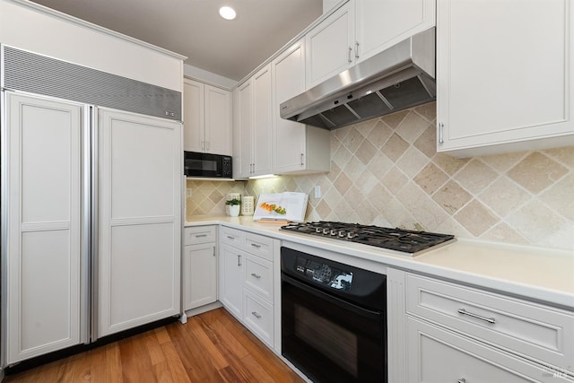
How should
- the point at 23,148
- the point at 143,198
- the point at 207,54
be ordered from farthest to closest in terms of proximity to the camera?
the point at 207,54 > the point at 143,198 > the point at 23,148

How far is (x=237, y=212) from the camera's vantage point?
2.86 meters

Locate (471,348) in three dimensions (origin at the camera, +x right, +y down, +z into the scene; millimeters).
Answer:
(637, 542, 835)

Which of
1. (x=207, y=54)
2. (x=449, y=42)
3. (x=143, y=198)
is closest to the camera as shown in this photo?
(x=449, y=42)

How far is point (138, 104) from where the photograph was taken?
1.96 m

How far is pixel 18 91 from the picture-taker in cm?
152

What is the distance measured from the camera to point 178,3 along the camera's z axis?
193 cm

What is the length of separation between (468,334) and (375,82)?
1.20 metres

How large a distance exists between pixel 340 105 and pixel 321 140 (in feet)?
1.51

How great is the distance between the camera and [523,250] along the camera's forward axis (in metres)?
1.13

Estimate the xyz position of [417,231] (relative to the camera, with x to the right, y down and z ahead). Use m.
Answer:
(0.80, 0.25, 1.49)

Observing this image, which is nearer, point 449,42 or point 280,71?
point 449,42

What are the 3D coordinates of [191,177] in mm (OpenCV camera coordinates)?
(-1014, -152, 2566)

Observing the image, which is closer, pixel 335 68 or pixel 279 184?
pixel 335 68

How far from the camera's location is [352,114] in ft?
5.77

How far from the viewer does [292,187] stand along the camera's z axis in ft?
8.21

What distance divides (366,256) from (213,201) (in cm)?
232

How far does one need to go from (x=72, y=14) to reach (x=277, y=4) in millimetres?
1789

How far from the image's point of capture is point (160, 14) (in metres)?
2.06

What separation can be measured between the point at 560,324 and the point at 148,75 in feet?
8.82

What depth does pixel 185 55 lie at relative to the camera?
2682 mm

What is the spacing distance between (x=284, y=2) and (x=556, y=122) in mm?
1922
